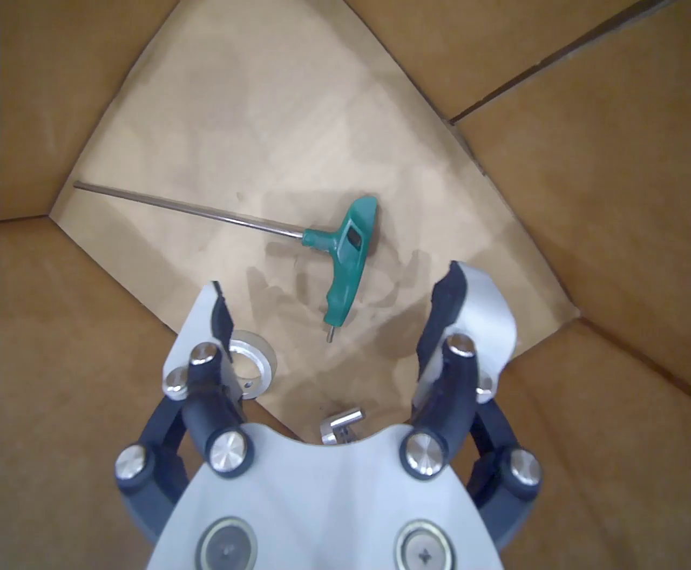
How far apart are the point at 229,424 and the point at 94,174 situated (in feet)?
0.577

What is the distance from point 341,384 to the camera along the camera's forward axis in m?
0.187

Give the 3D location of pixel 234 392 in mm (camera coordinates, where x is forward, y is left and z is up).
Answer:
(81, 32, -37)

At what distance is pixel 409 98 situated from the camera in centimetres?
12.5

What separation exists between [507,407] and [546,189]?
119 mm

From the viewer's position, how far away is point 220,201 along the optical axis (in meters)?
0.149

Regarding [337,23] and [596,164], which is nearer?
[596,164]

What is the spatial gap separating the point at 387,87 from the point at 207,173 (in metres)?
0.108

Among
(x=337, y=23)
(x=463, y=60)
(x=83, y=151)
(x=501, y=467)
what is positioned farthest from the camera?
(x=83, y=151)

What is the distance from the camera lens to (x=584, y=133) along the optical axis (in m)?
0.066

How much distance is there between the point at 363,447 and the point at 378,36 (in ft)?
0.555

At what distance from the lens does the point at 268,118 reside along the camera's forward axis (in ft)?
0.437

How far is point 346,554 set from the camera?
4.2 centimetres

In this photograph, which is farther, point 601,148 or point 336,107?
point 336,107

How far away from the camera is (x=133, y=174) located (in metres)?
0.147

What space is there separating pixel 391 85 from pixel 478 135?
0.050 metres

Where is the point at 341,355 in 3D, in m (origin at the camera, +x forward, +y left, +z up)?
(0.178, -0.005, -0.056)

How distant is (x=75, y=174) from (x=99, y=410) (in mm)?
139

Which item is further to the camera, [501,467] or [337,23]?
[337,23]

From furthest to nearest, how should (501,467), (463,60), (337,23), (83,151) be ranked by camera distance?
(83,151) → (337,23) → (463,60) → (501,467)

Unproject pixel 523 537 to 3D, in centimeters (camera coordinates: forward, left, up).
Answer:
(9.1, -7.8, -10.7)

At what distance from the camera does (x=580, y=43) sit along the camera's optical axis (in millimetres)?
50

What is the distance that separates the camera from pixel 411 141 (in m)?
0.131
